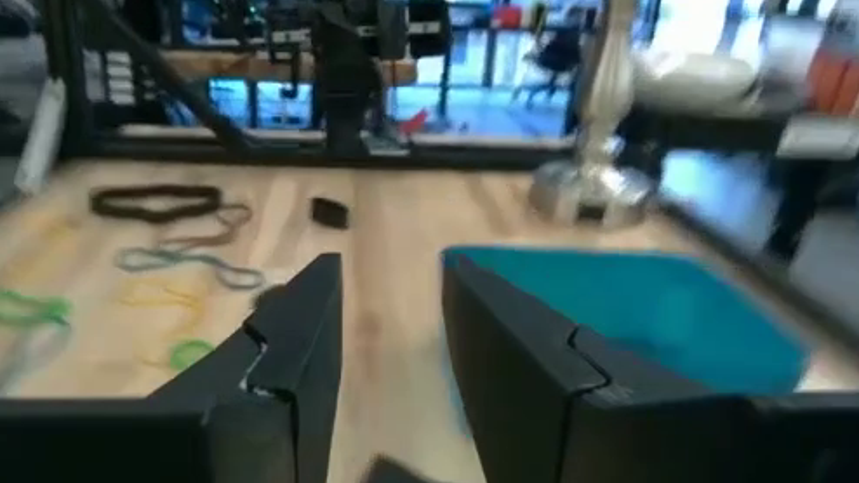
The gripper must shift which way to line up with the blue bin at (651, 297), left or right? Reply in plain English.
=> Relative to my fingers, the blue bin is on my right.
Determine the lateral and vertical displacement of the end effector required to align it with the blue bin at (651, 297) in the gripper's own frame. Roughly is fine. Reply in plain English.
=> To center the blue bin at (651, 297) on the tool axis, the gripper moves 8 inches right and 6 inches down.
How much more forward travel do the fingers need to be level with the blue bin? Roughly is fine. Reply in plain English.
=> Depth-wise, along the approach, the blue bin lies in front of the fingers by 10 inches.
